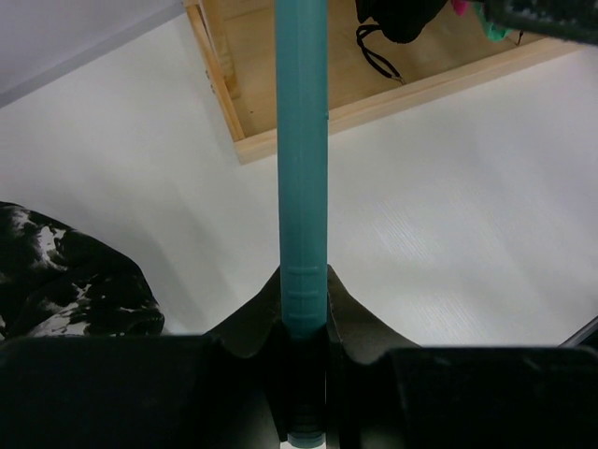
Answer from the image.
The distance between the lens and pixel (236, 88) is 51 cm.
The z-distance from the camera to pixel (552, 284) is 51 cm.
The distance from the camera to pixel (115, 47) is 54 cm.
